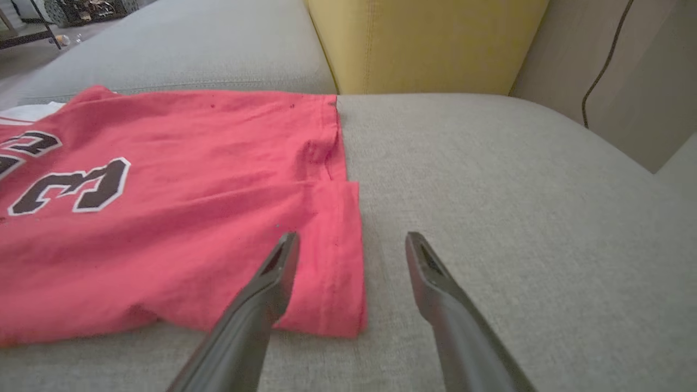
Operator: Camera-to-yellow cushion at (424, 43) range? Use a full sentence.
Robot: From where the picture was taken, the yellow cushion at (424, 43) is about 0.40 metres away.
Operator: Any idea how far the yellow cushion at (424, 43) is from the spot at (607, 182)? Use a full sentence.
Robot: A straight line from the yellow cushion at (424, 43) to the spot at (607, 182) would be 0.31 metres long.
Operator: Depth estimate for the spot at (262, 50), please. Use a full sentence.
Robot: The picture puts the spot at (262, 50) at a depth of 0.50 metres.
